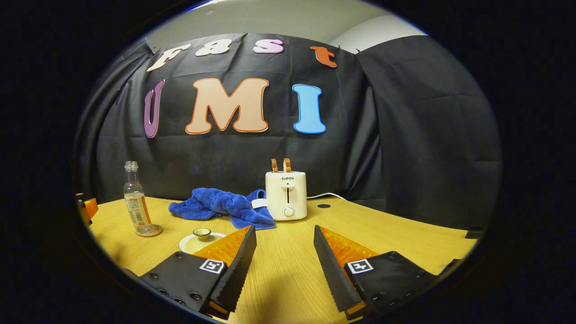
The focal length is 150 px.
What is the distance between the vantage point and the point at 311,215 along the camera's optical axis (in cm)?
49.1

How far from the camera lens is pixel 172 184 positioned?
21.23 inches

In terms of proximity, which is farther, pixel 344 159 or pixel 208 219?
pixel 344 159

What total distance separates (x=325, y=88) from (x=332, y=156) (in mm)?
448

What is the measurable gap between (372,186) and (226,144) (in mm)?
776

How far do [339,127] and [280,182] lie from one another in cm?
48.6

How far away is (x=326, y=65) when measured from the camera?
0.73 m

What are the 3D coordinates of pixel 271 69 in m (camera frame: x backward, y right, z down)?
(-0.633, -0.096, -0.605)

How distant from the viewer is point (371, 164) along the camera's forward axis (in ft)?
2.24

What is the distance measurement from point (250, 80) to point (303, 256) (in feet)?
2.67

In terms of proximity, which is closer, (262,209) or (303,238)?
(303,238)

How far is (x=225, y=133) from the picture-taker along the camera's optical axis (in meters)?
0.59

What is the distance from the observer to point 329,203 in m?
0.64

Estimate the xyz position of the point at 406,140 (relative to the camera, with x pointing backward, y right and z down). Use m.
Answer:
(-0.521, 0.571, -0.139)

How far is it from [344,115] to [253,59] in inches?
25.42

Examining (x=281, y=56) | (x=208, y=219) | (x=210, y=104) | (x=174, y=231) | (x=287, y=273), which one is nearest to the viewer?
(x=287, y=273)

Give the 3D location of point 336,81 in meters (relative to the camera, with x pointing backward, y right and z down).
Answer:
(-0.730, 0.303, -0.599)

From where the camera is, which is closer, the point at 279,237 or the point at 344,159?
the point at 279,237

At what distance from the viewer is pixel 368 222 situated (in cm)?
36.6

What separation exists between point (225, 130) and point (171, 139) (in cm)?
28.7

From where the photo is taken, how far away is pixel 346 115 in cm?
70.5

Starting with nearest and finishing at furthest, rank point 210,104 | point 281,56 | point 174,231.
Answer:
point 174,231, point 210,104, point 281,56

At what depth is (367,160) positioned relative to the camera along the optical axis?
2.220 ft
